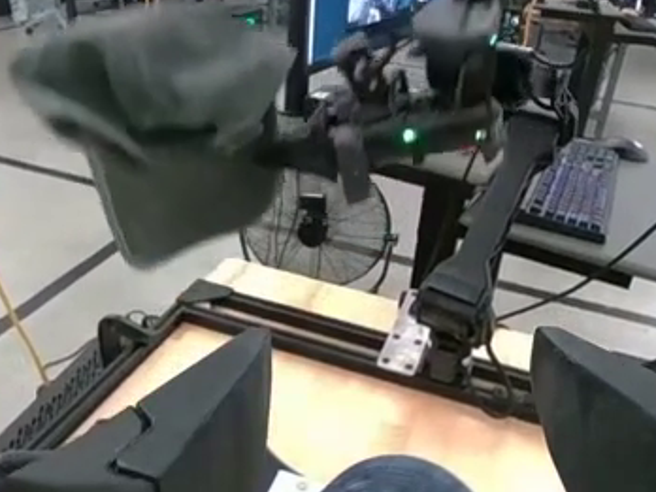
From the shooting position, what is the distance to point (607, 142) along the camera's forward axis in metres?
1.406

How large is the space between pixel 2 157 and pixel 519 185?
10.750 ft

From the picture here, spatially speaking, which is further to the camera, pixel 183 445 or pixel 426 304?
pixel 426 304

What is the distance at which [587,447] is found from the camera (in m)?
0.086

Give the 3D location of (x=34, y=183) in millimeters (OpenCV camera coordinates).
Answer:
(-1481, -315, 3110)

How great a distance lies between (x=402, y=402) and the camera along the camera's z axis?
75.4cm

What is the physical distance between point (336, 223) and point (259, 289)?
52.44 inches

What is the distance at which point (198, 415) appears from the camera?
2.83 inches

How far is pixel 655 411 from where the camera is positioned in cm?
7.1

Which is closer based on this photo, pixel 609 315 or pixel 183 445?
pixel 183 445

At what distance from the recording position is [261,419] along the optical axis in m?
0.096

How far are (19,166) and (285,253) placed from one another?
184.9cm

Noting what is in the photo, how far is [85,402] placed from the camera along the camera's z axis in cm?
69.6

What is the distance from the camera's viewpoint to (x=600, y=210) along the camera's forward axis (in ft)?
3.531

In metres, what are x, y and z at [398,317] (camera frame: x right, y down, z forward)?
(0.101, 0.102, 0.872)

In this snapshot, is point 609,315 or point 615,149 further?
point 609,315

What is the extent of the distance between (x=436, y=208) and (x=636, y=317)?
5.906ft
